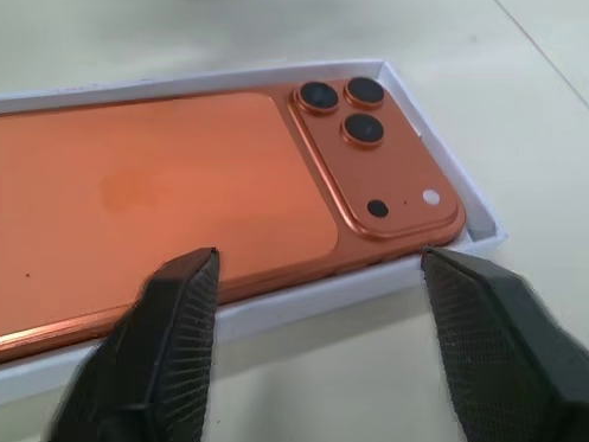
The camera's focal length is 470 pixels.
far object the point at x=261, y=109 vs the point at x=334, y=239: The point at x=261, y=109.
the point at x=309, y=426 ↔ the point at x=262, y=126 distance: 100 millimetres.
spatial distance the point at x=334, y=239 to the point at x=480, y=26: 211 millimetres.
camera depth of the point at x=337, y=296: 146 millimetres.
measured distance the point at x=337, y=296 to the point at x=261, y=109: 74 millimetres.
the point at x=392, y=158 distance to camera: 168 millimetres.
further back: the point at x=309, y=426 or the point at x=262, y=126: The point at x=262, y=126.
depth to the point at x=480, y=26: 284 millimetres.
